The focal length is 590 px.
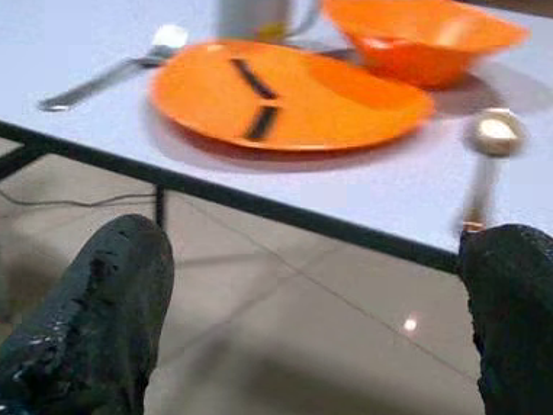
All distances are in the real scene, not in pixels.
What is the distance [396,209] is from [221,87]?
7.92 inches

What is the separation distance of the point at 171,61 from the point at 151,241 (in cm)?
44.7

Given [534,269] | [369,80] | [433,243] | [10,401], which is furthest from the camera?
[369,80]

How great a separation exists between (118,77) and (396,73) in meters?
0.252

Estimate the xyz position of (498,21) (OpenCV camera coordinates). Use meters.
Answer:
(0.218, -0.183, 0.574)

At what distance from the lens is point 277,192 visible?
382mm

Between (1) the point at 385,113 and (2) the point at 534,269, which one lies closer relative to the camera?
(2) the point at 534,269

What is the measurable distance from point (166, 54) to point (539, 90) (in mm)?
354

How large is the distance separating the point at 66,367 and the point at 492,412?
62 millimetres

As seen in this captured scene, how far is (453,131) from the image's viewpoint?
0.462 metres

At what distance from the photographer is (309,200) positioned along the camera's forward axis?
1.231 feet

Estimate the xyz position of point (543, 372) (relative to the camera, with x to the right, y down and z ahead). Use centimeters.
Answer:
(3.3, 2.1, 7.3)

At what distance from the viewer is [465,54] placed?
50.0 cm

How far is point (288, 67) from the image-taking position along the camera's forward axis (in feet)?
1.796

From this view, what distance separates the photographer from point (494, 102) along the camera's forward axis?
51.9 cm

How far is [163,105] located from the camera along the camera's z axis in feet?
1.448

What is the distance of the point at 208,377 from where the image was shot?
1.027m

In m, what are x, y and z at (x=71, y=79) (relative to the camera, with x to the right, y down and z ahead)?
(-0.179, -0.112, 0.511)

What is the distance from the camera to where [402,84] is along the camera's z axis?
52.5 cm

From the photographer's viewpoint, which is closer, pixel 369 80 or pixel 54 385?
pixel 54 385

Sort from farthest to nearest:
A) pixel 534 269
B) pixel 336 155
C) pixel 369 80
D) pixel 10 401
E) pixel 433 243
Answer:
pixel 369 80 > pixel 336 155 > pixel 433 243 > pixel 534 269 > pixel 10 401

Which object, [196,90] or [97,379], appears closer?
[97,379]

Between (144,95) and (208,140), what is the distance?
0.094 metres
